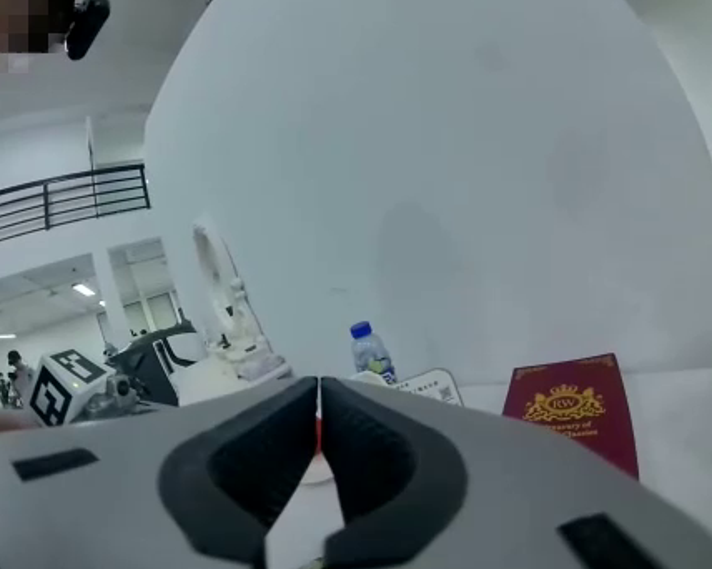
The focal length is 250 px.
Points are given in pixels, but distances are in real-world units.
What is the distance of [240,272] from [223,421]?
1145 millimetres

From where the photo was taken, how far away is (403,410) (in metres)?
0.086

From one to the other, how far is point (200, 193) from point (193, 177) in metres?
0.147

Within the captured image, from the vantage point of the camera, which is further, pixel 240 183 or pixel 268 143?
pixel 240 183

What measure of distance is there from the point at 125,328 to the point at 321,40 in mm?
3628

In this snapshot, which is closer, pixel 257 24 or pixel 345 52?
pixel 345 52

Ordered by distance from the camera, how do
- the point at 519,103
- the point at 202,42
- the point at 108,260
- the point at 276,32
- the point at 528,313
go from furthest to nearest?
the point at 108,260, the point at 202,42, the point at 276,32, the point at 528,313, the point at 519,103

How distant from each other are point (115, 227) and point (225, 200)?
3098 mm

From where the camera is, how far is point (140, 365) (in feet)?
4.560

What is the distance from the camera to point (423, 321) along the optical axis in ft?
1.796

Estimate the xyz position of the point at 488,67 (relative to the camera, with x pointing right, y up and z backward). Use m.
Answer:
(0.226, 0.333, -0.296)

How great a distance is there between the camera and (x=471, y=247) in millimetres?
431

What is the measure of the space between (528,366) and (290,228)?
689 mm

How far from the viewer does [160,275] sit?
3.235m

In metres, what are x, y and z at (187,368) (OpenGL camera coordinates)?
(-1.126, -0.610, -1.453)

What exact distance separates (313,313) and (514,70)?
770mm

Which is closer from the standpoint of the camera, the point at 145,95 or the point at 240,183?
the point at 240,183

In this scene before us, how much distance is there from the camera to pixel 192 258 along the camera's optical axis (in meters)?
1.524

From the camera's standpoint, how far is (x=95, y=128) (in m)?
2.308

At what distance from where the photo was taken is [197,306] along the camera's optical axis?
5.704ft

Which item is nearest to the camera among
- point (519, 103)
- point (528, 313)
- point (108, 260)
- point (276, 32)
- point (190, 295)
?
point (519, 103)

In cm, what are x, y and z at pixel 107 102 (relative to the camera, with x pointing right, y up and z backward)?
(-405.4, 295.7, -223.0)

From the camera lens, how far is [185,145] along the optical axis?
3.890 feet
